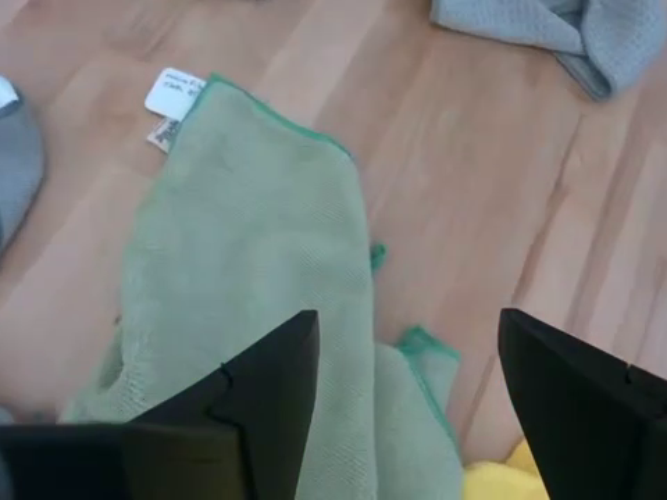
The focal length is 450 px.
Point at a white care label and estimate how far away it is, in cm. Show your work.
Position in the image: (177, 88)
Edges: (162, 114), (185, 74)
Apparent span = sqrt((185 - 162)^2 + (114 - 74)^2) = 46 px
True span ≈ 3.1 cm
Distance from the camera = focal length * true span / apparent span = 450 * 3.1 / 46 = 30.3 cm
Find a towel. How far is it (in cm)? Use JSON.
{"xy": [248, 250], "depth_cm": 25.8}
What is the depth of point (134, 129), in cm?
27.8
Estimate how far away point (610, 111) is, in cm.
38.9
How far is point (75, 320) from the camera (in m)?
0.249
